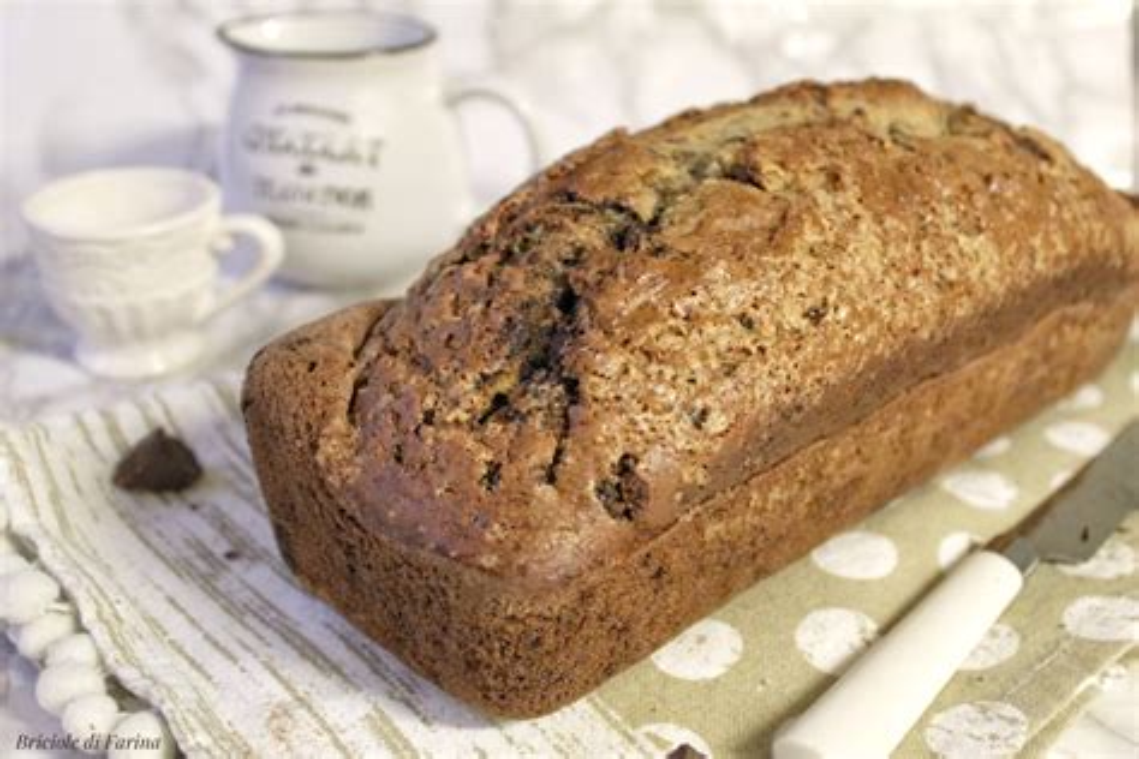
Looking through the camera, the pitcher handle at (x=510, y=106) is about 79.2 cm away.
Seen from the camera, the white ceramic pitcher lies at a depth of 75.4 cm.
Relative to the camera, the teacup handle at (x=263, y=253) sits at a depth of 75.7 cm.
